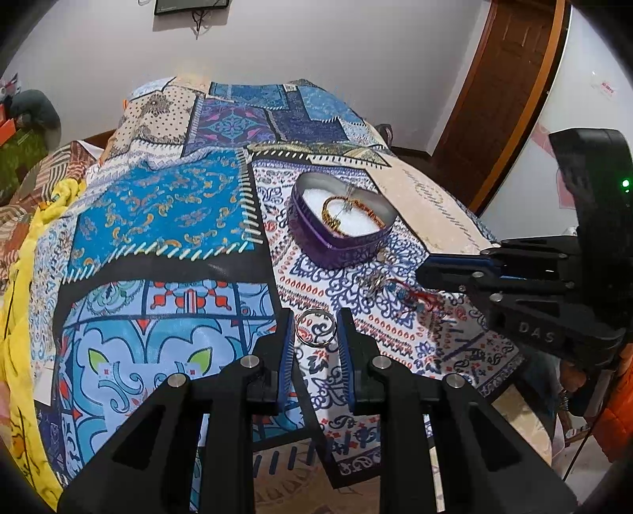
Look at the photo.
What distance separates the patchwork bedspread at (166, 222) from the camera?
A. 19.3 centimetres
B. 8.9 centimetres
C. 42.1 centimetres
A.
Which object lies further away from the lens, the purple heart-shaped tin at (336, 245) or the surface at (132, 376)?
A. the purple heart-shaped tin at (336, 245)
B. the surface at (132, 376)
A.
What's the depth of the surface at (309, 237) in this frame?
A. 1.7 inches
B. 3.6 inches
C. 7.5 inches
C.
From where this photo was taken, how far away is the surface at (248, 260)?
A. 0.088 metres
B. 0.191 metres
B.
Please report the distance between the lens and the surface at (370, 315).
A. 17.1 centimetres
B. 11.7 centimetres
A.
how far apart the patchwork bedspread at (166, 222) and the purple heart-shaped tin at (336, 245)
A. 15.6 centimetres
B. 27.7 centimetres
A.
